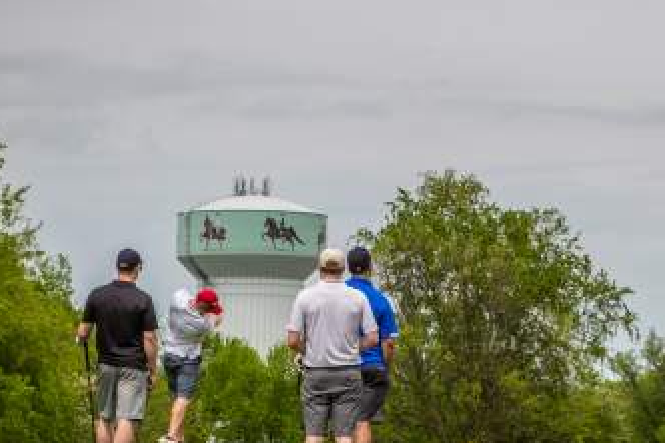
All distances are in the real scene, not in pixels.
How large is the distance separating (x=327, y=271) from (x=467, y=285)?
4257 centimetres

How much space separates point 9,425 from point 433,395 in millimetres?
12878

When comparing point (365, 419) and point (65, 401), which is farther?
point (65, 401)

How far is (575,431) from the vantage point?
61644 mm

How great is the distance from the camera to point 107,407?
17.8 meters

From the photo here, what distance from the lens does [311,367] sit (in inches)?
625

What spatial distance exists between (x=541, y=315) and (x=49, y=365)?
642 inches

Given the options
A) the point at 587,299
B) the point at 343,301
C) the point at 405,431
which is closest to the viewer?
the point at 343,301

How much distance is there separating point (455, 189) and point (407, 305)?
413 inches

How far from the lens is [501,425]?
5738cm

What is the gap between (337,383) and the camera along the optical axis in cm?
1582

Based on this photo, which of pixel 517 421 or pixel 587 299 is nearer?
pixel 517 421

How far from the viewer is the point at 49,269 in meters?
74.2

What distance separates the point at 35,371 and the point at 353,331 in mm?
48642

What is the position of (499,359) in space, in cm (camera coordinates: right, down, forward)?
(518, 429, 5899)

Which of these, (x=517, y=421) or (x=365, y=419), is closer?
(x=365, y=419)

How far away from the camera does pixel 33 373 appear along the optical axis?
63.5 metres

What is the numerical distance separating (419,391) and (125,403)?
1589 inches

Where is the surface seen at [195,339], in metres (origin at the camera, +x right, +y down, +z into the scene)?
(-1.52, 1.31, 21.33)

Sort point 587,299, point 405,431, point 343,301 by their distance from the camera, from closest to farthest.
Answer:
point 343,301 → point 405,431 → point 587,299

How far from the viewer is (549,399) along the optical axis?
6178cm

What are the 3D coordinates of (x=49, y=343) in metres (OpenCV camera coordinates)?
(-9.16, 3.96, 62.46)

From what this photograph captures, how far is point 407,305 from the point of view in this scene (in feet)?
192
